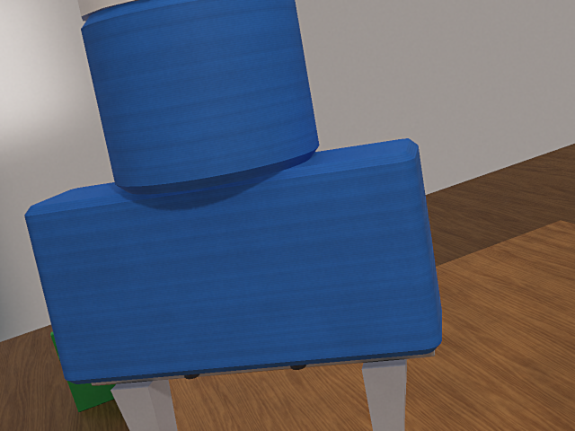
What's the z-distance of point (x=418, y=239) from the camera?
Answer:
21 cm
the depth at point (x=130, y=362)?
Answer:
24 cm
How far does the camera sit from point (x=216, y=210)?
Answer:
22 cm
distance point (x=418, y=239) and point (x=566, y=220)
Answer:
374 cm
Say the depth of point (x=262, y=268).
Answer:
22 cm
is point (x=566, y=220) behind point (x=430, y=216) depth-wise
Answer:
nope
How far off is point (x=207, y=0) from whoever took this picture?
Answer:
20 cm
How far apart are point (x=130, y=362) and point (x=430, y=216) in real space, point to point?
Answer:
423 cm
